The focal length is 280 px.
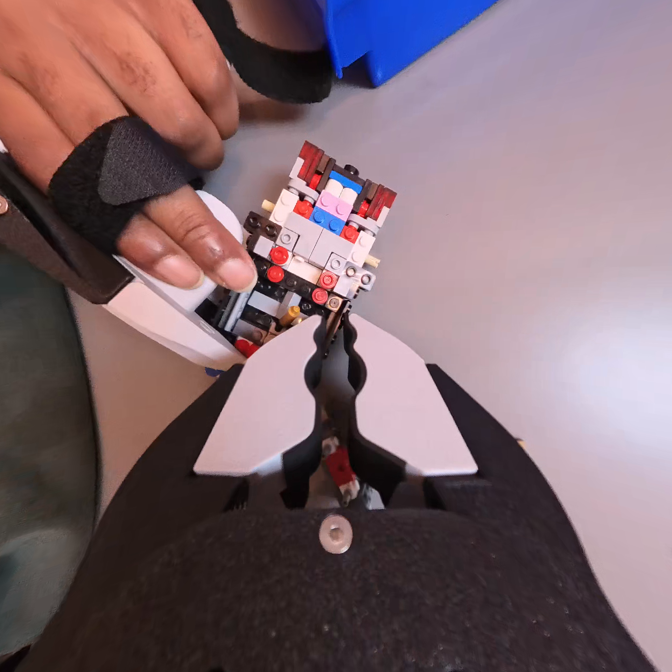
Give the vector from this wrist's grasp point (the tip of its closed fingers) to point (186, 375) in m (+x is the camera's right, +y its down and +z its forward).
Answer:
(-0.098, 0.034, 0.040)

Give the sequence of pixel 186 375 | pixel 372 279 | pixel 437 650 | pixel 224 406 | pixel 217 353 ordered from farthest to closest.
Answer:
pixel 186 375, pixel 372 279, pixel 217 353, pixel 224 406, pixel 437 650

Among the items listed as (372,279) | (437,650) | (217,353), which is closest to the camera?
(437,650)

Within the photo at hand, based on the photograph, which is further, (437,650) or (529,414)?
(529,414)

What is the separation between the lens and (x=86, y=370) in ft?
0.66

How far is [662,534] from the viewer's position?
124 mm

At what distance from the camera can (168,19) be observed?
9.6 cm

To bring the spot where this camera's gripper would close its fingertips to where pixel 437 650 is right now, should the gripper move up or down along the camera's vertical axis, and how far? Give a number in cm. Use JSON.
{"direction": "down", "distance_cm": 5.0}

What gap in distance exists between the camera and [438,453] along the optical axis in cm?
6.7

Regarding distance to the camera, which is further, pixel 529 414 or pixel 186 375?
pixel 186 375

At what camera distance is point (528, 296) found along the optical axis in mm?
136

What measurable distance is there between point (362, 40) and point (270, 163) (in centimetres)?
7.3

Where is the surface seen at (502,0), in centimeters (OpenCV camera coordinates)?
(8.1, -16.4, 13.8)

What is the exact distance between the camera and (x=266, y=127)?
6.66 inches

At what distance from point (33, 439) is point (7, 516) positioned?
0.128ft

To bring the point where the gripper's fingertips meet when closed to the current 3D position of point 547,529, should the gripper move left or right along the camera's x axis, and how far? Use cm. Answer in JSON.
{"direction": "right", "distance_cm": 4.1}

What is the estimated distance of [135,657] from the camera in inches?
1.47

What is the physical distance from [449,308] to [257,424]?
11.2 centimetres

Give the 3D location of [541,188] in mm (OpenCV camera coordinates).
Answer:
(98, -70, 134)

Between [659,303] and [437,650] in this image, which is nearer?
[437,650]

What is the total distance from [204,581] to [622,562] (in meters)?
0.18

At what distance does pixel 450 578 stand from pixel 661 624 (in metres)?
0.17

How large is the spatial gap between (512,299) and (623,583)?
137 millimetres

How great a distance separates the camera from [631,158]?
12.5 centimetres

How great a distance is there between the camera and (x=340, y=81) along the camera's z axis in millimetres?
158

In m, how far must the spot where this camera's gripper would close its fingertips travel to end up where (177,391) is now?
0.12

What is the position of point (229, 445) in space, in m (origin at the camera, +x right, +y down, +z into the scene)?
(-0.026, 0.027, 0.069)
